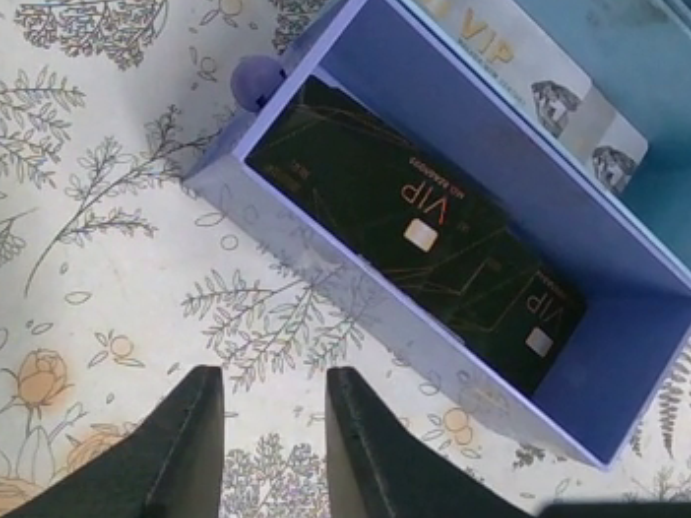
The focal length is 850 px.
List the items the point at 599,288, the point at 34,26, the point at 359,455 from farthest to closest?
1. the point at 599,288
2. the point at 34,26
3. the point at 359,455

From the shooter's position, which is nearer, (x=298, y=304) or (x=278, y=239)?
(x=278, y=239)

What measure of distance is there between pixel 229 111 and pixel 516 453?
185 mm

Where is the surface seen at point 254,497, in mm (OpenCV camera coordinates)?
(-34, 89, 316)

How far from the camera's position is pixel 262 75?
0.993 feet

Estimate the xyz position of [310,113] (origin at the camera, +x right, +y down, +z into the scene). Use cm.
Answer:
(-1.4, -5.4, 31.4)

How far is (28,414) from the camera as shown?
0.286 meters

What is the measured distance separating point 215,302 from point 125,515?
0.237 metres

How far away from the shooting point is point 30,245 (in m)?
0.289

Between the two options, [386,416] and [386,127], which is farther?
[386,127]

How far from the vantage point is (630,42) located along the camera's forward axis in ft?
1.092

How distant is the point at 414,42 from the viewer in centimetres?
27.4

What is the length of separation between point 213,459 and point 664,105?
0.287 metres

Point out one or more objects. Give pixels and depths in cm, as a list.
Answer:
- tray (632, 42): 33.2 cm
- black card (416, 239): 31.9 cm
- whitish card (524, 62): 35.0 cm
- table (42, 278): 29.0 cm

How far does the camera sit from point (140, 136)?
1.003 ft

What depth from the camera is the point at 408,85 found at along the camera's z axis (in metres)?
0.300

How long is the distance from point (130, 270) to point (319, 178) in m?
0.077

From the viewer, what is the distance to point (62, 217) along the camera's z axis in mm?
293
